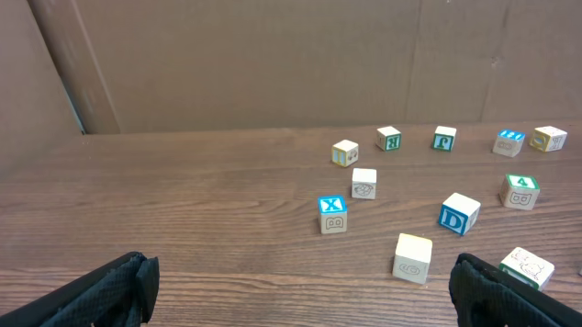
1. How far does the spot at pixel (398, 264) lie from the point of view of this shot? (in cm) A rough figure will do.
27
2. Distance of the spot at pixel (54, 94) from the lens? (in cm) A rough figure will do.
63
3. Along the viewing direction, how far away is the spot at pixel (527, 97)? (in cm) A rough figure will do.
55
4. What's the extra depth of the spot at pixel (253, 157) beyond the spot at pixel (256, 214)? (in cm) A rough figure will do.
14
5. From where this photo was taken, how far away is the spot at pixel (221, 203)? (in cm) A rough figure will do.
41
